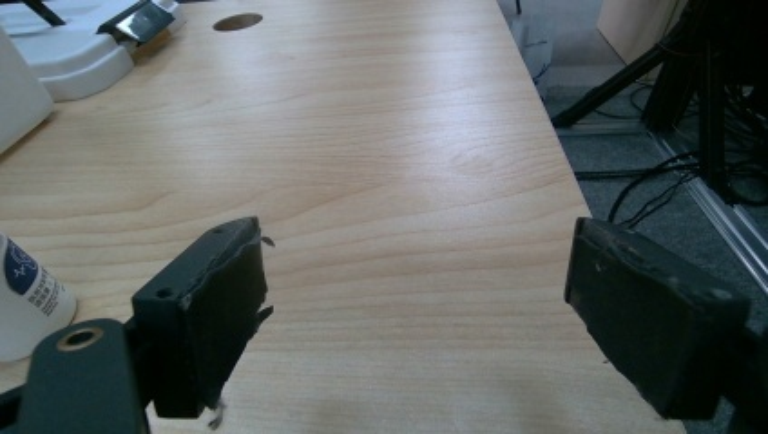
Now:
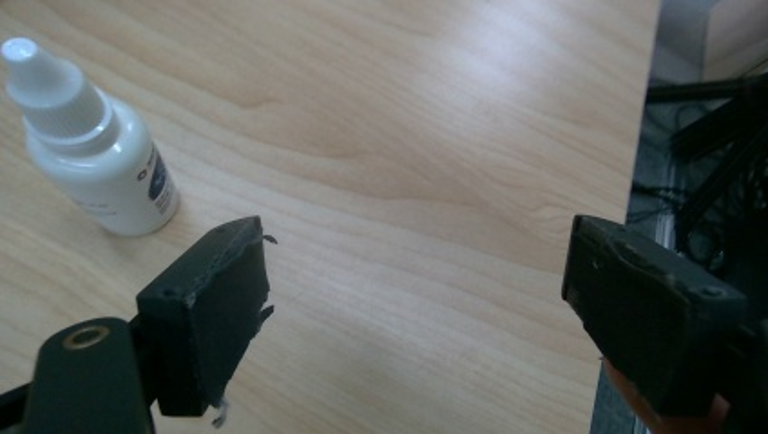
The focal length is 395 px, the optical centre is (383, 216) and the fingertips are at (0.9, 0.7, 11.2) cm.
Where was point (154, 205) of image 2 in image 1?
[28, 301]
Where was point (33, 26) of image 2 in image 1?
out of view
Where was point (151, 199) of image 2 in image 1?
[18, 294]
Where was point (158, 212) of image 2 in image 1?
[40, 311]
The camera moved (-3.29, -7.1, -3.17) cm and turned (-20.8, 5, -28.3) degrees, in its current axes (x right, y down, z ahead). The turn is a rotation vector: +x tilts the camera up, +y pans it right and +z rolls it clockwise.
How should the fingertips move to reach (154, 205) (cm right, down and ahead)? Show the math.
In image 1: (28, 301)
Lens distortion: small
With the camera's turn undone = (28, 301) rotated by (20.8, -5, 28.3) degrees = (-29, -57)
Shift in y = -57 − 205 = -262 px
Pixels from centre = -57 − 216 = -273 px
Depth = (focal length × move down − pixels from centre × move ahead) ÷ shift = (395 × (-7.1) − (-273) × (-3.17)) ÷ (-262) = (-2804.5 − 865.41) ÷ (-262) = -3669.91 ÷ (-262) = 14.0 cm
Right of the camera = (x − centre x) × depth ÷ focal length = (154 − 383) × 14.0 ÷ 395 = -8.1 cm
Down from the camera = (y − centre y) × depth ÷ focal length = (205 − 216) × 14.0 ÷ 395 = -0.4 cm
Offset = (right, down, depth) − fingertips = (-8.1, -0.4, 14.0) − (0.9, 0.7, 11.2) = (-9.0, -1.1, 2.8) cm
Between the fingers? no
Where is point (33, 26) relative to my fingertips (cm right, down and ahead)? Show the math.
In image 1: out of view, so can't triangulate
Depth by eye ≈ 17.4 cm
Right of the camera ≈ -15.5 cm
Down from the camera ≈ -8.5 cm
Offset = (right, down, depth) − fingertips = (-15.5, -8.5, 17.4) − (0.9, 0.7, 11.2) = (-16.4, -9.2, 6.2) cm
Between the fingers? no
